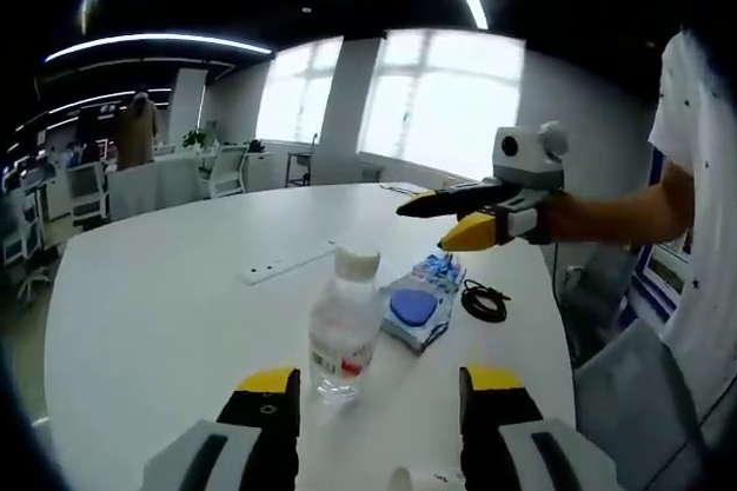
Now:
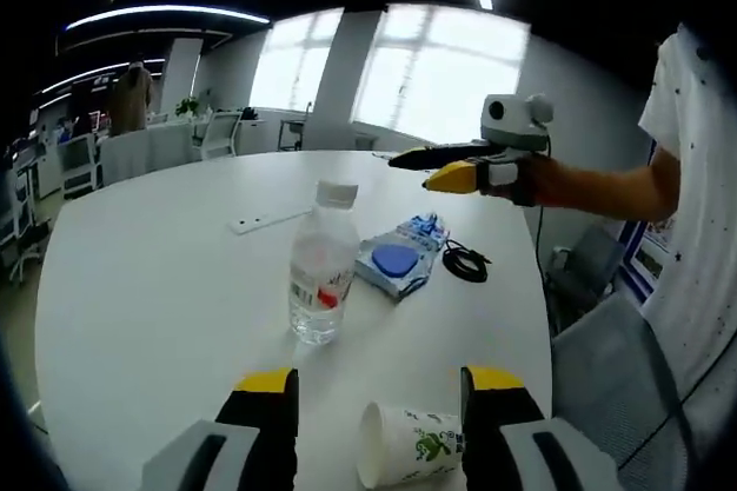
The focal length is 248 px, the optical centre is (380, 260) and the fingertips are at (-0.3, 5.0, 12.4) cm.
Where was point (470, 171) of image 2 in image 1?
[489, 225]
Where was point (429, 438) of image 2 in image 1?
out of view
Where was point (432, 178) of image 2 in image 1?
[449, 236]
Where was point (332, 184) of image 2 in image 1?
[351, 254]
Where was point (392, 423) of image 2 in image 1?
[423, 487]
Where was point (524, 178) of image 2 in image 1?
[542, 221]
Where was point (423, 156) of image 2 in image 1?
[434, 201]
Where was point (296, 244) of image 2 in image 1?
[314, 313]
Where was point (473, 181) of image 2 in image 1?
[492, 235]
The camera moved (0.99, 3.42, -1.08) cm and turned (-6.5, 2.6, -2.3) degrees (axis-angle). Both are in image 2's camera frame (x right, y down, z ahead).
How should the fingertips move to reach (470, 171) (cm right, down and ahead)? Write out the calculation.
Match in image 1: (489, 225)
Lens distortion: too large to triangulate
Depth: about 20.1 cm
Right of the camera: about 8.0 cm
Down from the camera: about -8.0 cm
From the fingertips = (right, down, depth) - fingertips = (8.0, -8.0, 20.1) - (-0.3, 5.0, 12.4) = (8.3, -13.0, 7.7) cm
Between the fingers? no
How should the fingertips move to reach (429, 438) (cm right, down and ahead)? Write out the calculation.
Match in image 1: out of view, so can't triangulate
Depth: about 14.0 cm
Right of the camera: about 3.5 cm
Down from the camera: about 12.6 cm
From the fingertips = (right, down, depth) - fingertips = (3.5, 12.6, 14.0) - (-0.3, 5.0, 12.4) = (3.8, 7.6, 1.6) cm
Between the fingers? no
